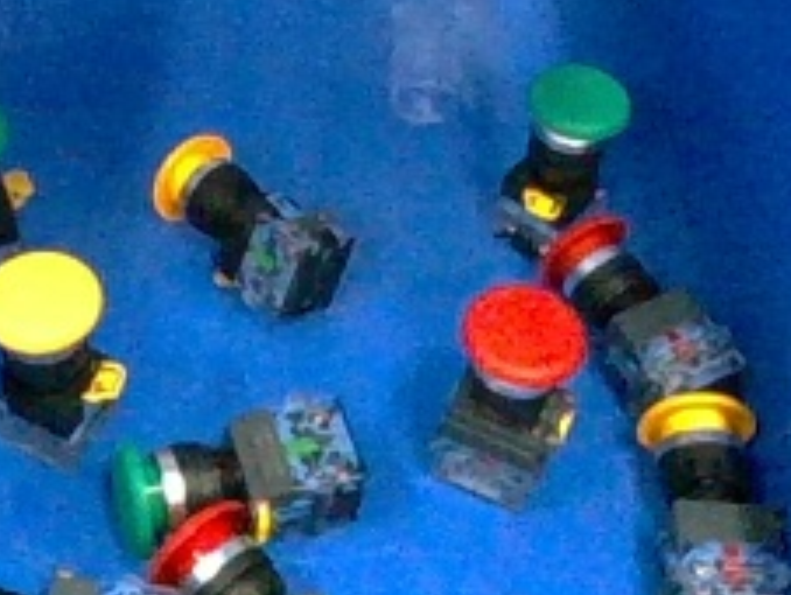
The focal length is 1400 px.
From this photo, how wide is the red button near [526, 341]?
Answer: 1.5 in
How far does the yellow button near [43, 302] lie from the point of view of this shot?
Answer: 17.6 in
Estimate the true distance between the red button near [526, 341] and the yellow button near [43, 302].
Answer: 6.0 in
